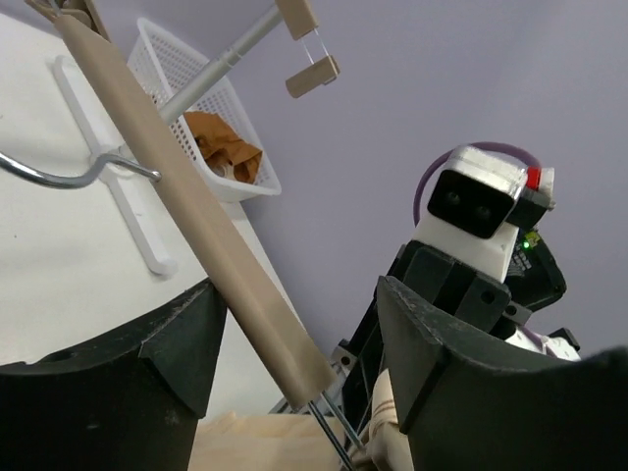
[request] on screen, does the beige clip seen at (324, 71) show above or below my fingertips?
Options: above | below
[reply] above
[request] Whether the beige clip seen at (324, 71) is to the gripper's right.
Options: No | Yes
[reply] Yes
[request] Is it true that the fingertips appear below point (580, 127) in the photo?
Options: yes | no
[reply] yes
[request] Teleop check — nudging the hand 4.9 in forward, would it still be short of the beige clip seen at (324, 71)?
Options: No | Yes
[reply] Yes
